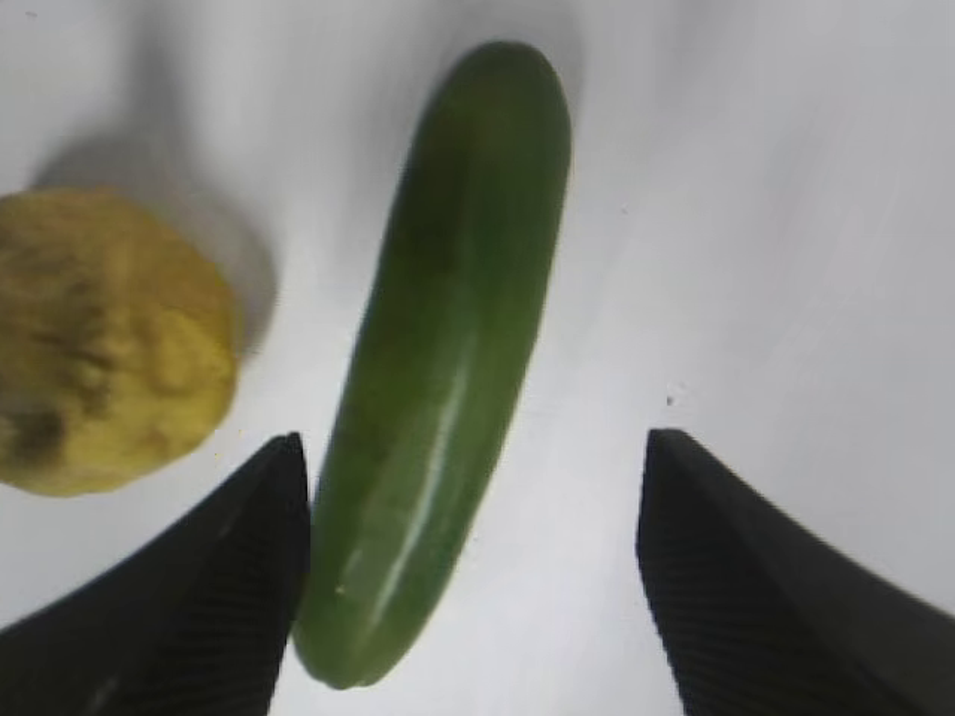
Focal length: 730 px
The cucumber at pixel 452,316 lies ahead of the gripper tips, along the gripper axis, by 6.1 cm.
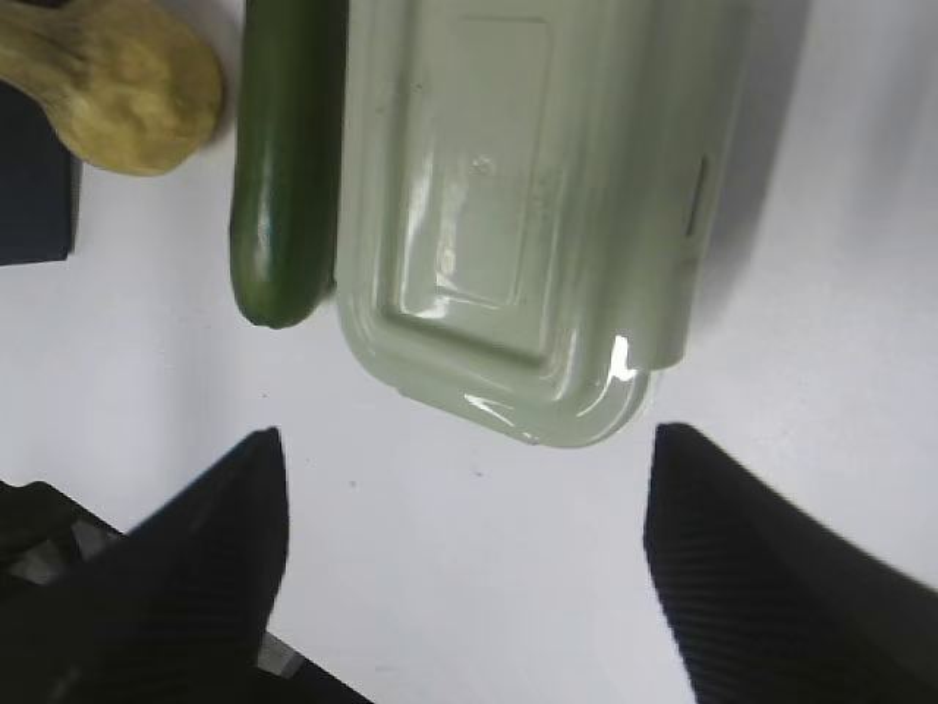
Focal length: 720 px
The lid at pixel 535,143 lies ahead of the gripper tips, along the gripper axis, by 7.5 cm.
